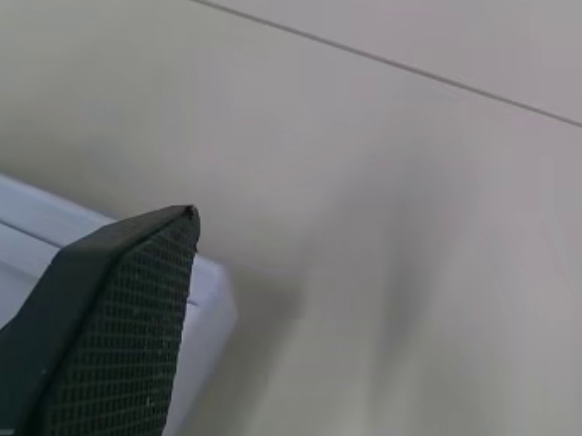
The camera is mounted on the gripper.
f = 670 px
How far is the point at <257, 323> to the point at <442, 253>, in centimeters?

The distance is about 5.2 centimeters.

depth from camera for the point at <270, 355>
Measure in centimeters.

Estimated at 16.5 centimeters.

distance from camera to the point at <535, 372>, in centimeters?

I'd estimate 15.6 centimeters.

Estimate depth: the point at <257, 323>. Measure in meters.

The point at <257, 323> sits about 0.170 meters away.

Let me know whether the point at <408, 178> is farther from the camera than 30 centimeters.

No

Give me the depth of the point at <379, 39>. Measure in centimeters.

I'd say 22.7 centimeters.

